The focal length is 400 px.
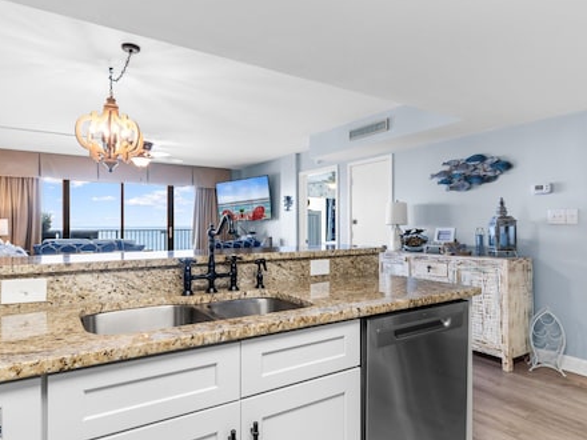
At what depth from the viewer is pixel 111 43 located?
2.58 m

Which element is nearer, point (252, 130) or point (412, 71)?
point (412, 71)

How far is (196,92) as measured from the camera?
3560 millimetres

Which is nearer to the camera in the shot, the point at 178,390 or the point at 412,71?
the point at 178,390

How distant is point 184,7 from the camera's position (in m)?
1.72

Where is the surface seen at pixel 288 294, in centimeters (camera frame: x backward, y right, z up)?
(-174, -2, -33)

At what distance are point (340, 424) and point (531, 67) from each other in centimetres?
228

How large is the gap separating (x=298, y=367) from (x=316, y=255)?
88cm

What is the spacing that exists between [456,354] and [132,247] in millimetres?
5194

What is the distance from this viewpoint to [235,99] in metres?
3.76

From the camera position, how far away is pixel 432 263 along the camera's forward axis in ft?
12.6

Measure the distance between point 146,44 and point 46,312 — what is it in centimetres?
193

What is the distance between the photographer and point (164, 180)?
7.53 metres

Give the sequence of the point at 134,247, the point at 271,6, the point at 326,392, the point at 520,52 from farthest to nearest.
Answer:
the point at 134,247
the point at 520,52
the point at 271,6
the point at 326,392

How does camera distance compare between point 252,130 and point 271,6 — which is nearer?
point 271,6

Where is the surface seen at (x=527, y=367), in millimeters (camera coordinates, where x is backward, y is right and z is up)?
(-3393, 1992, -1257)

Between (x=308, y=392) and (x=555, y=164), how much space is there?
3226mm

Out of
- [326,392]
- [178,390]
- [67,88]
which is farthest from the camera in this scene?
[67,88]

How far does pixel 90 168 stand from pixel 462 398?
6.80 metres

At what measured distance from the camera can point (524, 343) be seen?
11.4ft

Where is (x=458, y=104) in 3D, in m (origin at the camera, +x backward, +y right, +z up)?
(-3.09, 1.27, 0.89)

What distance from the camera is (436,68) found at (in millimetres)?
2407

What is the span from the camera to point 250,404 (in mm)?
1205
